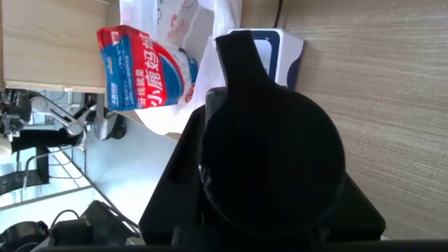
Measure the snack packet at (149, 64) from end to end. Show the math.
Actual span: about 17.2 cm
Edges: (105, 70), (195, 59)
Apparent span = sqrt((195 - 105)^2 + (70 - 59)^2) = 91 px
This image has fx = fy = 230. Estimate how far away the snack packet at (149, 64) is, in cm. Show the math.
Depth = focal length * actual span / apparent span = 230 * 17.2 / 91 = 43.5 cm
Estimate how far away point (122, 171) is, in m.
2.281
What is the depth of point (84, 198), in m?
2.686
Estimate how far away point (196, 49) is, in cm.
46.6
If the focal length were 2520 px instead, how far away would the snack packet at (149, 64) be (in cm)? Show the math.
Depth = focal length * actual span / apparent span = 2520 * 17.2 / 91 = 476.3 cm
